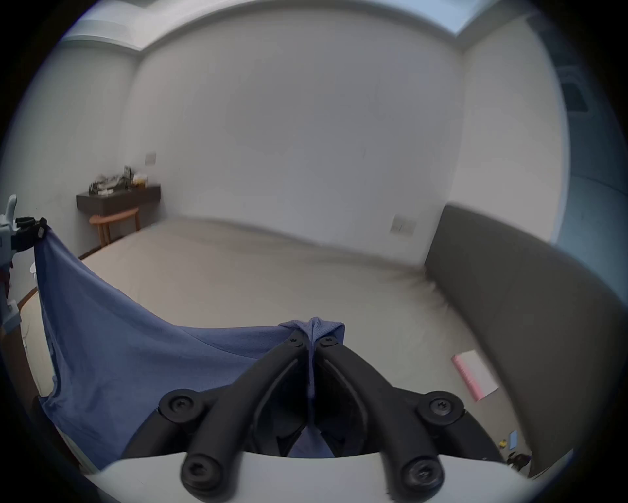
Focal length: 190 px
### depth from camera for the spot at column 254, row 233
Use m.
1.218

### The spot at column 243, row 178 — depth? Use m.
1.165

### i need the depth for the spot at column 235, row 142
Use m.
1.067

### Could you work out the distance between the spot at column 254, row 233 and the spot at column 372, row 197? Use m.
0.825

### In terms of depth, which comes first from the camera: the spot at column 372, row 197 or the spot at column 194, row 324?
spot at column 194, row 324

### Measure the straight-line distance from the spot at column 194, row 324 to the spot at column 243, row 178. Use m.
1.015

